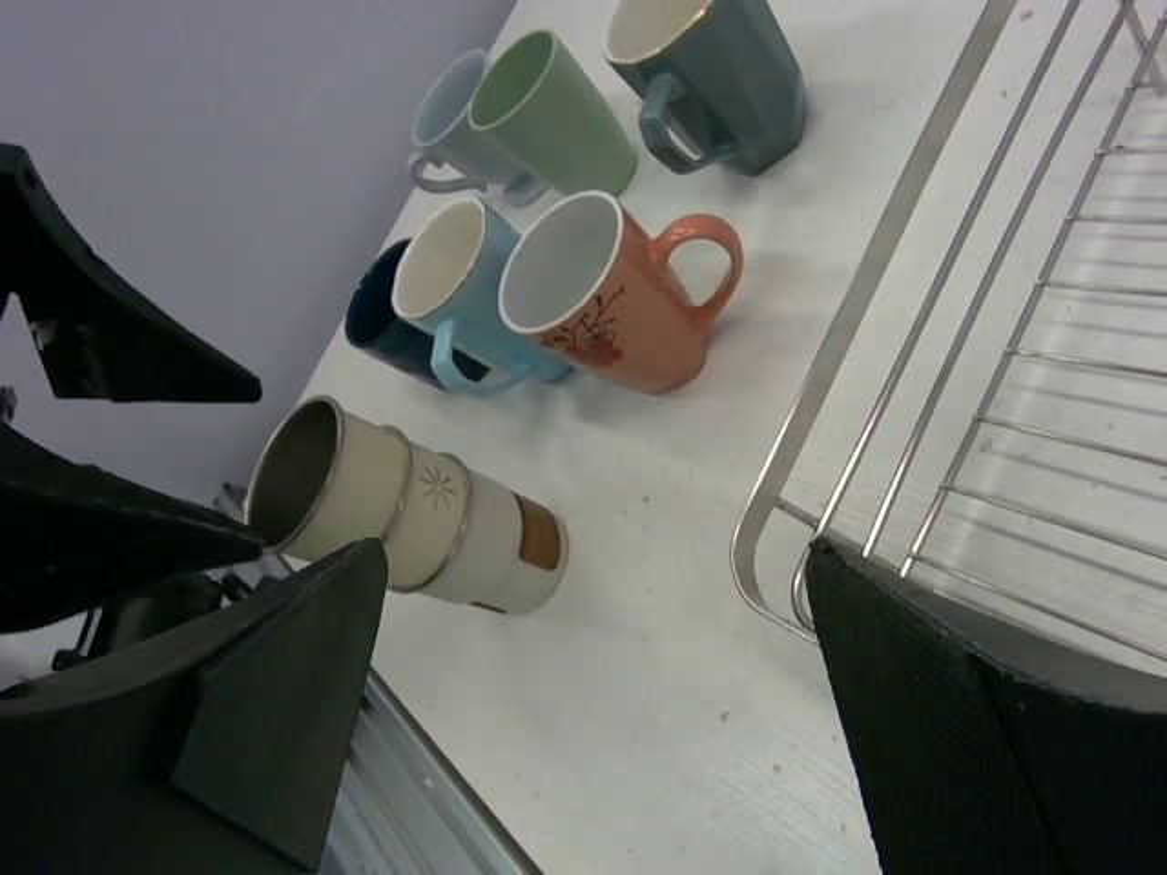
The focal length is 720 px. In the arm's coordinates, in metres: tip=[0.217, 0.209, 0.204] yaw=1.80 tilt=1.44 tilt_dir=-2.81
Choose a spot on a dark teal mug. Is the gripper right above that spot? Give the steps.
Dark teal mug: pixel (719, 73)
Going straight down, the gripper lands at: (905, 687)
Gap right in the image ≈ 0.000 m
Gap up in the image ≈ 0.290 m
Image right, in the arm's axes = (cos(yaw), sin(yaw)) = (cos(1.80), sin(1.80)) = (-0.227, 0.974)
Image up, in the arm's axes = (-sin(yaw), cos(yaw)) = (-0.974, -0.227)
Move = gap right · image right + gap up · image up = 0.000 · (-0.227, 0.974) + 0.290 · (-0.974, -0.227) = (-0.282, -0.066) m
Goal = tip + move = (0.217, 0.209) + (-0.282, -0.066) = (-0.065, 0.143) m
Distance to move = √((-0.282)² + (-0.066)²) = 0.290 m
Lined up (within 0.02 m)? 0.290 ≥ 0.02, so no
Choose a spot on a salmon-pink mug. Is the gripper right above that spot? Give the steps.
Salmon-pink mug: pixel (611, 294)
Going straight down, the gripper lands at: (905, 687)
Gap right in the image ≈ -0.064 m
Gap up in the image ≈ 0.170 m
Image right, in the arm's axes = (cos(yaw), sin(yaw)) = (cos(1.80), sin(1.80)) = (-0.227, 0.974)
Image up, in the arm's axes = (-sin(yaw), cos(yaw)) = (-0.974, -0.227)
Move = gap right · image right + gap up · image up = -0.064 · (-0.227, 0.974) + 0.170 · (-0.974, -0.227) = (-0.151, -0.101) m
Goal = tip + move = (0.217, 0.209) + (-0.151, -0.101) = (0.066, 0.108) m
Distance to move = √((-0.151)² + (-0.101)²) = 0.182 m
Lined up (within 0.02 m)? 0.182 ≥ 0.02, so no
